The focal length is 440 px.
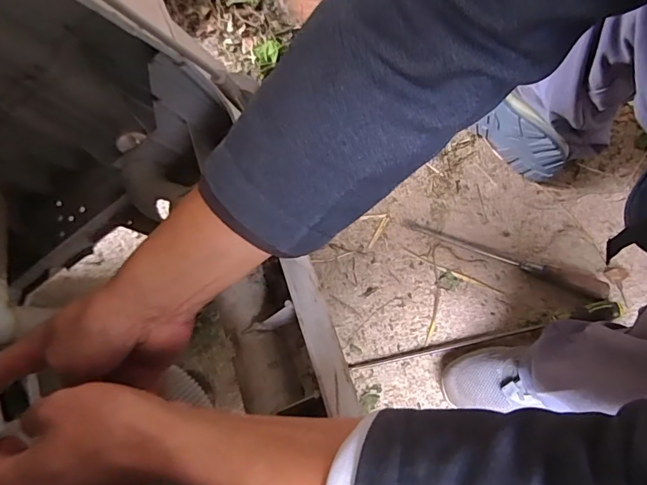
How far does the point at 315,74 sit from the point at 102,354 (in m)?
0.22

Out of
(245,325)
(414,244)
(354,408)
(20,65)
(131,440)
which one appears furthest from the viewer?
(414,244)

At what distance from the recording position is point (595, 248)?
0.62 metres

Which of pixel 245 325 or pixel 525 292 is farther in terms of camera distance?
pixel 525 292

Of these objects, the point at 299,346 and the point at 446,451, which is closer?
the point at 446,451

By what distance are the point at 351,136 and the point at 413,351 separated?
1.389 ft

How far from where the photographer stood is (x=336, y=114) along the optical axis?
248 mm

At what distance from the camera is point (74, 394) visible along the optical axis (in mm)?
267

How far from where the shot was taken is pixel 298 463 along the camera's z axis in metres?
0.22

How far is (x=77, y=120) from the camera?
51.7cm

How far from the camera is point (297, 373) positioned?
1.200 ft

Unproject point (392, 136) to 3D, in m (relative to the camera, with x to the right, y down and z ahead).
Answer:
(0.041, -0.060, 0.255)

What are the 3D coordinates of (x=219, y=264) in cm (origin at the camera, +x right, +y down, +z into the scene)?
(-6.7, 1.6, 30.3)

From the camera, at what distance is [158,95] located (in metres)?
0.43

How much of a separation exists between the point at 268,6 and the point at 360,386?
67.8 cm

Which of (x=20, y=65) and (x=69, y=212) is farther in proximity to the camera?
(x=69, y=212)

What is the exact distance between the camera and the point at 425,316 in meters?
0.62

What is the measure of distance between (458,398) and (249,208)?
401mm

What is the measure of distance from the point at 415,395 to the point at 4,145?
564mm

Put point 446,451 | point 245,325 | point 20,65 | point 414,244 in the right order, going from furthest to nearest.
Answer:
point 414,244
point 20,65
point 245,325
point 446,451

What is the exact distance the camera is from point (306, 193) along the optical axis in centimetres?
27.5

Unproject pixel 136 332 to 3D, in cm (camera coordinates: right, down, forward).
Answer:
(-12.4, 6.2, 31.0)

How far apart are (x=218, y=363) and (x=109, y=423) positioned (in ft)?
1.28
